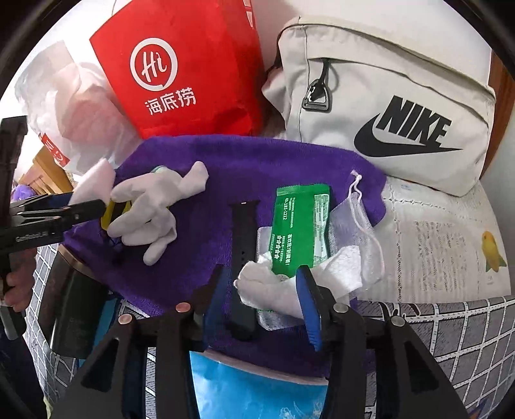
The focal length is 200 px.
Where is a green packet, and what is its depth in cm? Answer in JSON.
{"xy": [301, 208], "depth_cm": 18.1}
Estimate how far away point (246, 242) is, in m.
0.180
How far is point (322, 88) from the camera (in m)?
0.171
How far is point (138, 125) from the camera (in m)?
0.274
